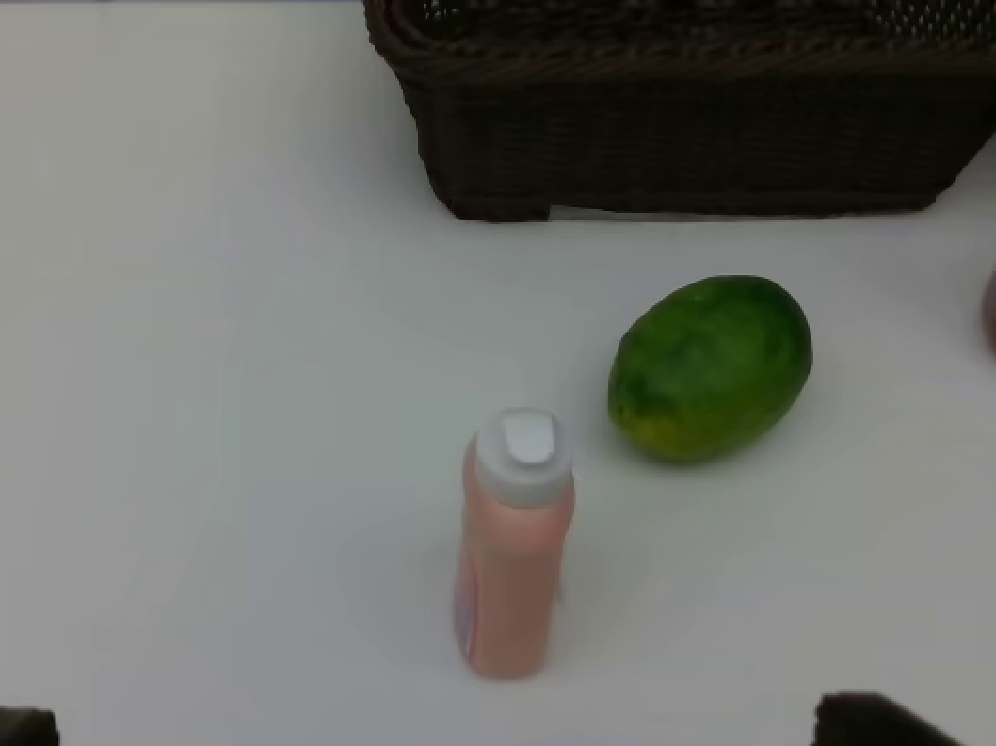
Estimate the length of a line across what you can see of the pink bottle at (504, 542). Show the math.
Actual span ≈ 3.2 cm
Opposite edges: (461, 540), (563, 546)
Span in pixels = sqrt((563 - 461)^2 + (546 - 540)^2) = 102 px
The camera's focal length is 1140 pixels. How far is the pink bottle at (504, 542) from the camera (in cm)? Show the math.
Distance = focal length * actual span / span in pixels = 1140 * 3.2 / 102 = 35.8 cm
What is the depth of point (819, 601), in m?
0.417
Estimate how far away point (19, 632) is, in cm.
40.9
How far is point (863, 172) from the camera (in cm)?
51.1
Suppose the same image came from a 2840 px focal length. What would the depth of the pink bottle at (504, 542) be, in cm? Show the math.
Distance = focal length * actual span / span in pixels = 2840 * 3.2 / 102 = 89.1 cm
